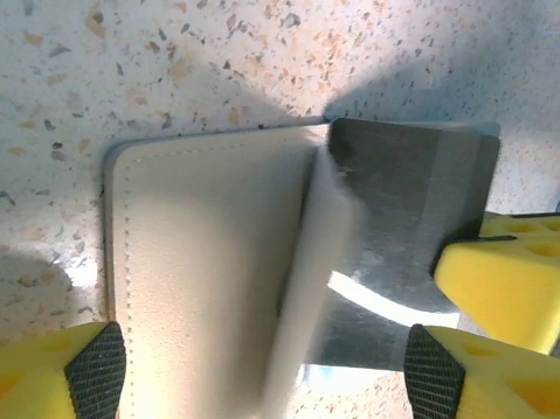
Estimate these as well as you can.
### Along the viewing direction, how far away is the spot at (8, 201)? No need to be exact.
8 cm

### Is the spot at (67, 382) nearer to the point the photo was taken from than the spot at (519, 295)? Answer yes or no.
yes

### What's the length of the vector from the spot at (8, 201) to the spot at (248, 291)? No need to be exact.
8 cm

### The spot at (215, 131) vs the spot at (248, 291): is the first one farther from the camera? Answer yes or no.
no

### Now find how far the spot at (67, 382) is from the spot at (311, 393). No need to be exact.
14 cm

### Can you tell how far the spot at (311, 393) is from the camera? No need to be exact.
19 cm

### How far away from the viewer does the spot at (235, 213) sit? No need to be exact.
12 cm

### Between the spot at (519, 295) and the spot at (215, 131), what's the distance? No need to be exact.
10 cm

